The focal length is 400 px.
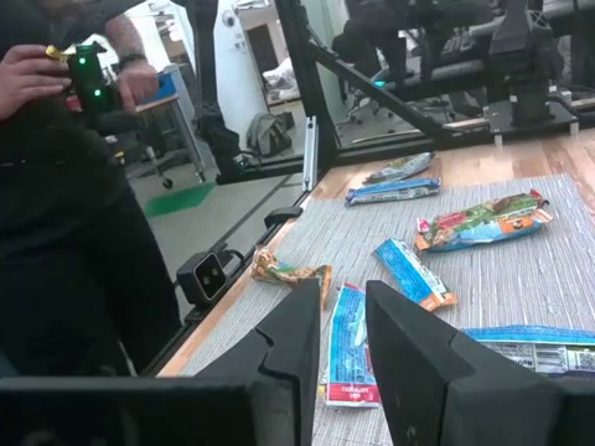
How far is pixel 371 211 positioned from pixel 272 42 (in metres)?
3.886

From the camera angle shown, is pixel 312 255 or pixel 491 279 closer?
pixel 491 279

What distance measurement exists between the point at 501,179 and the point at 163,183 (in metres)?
3.848

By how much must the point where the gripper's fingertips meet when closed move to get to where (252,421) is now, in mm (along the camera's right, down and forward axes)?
(-17, -1, -72)

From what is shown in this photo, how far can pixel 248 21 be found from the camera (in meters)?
3.819

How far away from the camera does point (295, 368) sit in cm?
6.1

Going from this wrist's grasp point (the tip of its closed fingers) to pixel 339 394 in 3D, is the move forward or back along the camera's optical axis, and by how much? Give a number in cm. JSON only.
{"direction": "forward", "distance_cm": 17.0}

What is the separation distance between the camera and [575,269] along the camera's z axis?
0.339 meters

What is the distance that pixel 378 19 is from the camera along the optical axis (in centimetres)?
55.3

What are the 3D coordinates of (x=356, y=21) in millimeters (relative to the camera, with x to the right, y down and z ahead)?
(86, -291, 581)

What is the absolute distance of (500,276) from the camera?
0.359m

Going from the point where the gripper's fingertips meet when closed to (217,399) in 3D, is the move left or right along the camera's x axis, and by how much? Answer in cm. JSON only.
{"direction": "left", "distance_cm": 2.0}

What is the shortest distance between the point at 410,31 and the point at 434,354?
22.45 inches

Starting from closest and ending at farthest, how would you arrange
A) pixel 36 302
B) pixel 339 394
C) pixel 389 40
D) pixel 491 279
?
pixel 339 394
pixel 491 279
pixel 389 40
pixel 36 302

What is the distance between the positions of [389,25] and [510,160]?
0.857 feet

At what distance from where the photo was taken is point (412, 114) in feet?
2.301

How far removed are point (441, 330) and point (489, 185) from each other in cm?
51.7

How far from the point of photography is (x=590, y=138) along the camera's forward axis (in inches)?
22.55

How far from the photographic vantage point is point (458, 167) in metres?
0.619

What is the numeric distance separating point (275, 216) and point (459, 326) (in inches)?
14.59

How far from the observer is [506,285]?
346mm

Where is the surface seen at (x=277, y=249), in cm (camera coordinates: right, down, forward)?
(-2.7, 3.6, 53.9)

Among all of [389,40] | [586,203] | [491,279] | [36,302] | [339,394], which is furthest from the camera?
[36,302]

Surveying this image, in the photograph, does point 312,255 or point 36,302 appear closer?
point 312,255

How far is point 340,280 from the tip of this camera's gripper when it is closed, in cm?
32.5

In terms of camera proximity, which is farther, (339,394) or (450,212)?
(450,212)

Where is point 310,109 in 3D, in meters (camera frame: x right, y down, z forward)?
(0.025, -0.211, 0.753)
